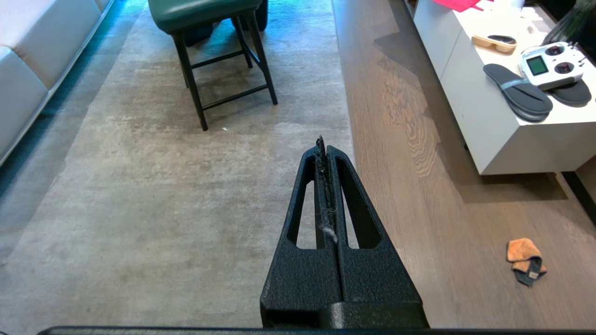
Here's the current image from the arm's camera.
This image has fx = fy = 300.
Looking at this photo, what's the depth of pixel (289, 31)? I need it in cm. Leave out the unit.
204.3
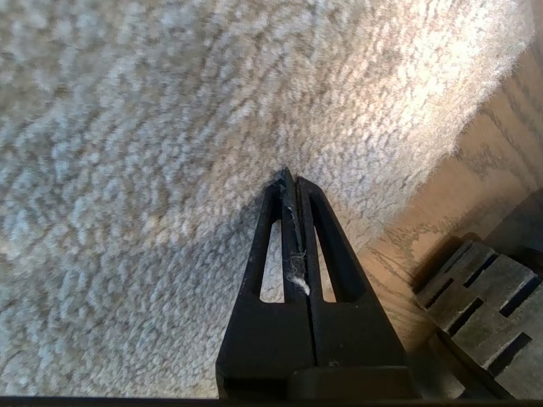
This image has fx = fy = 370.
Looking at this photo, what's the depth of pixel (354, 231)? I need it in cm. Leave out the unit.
18.2
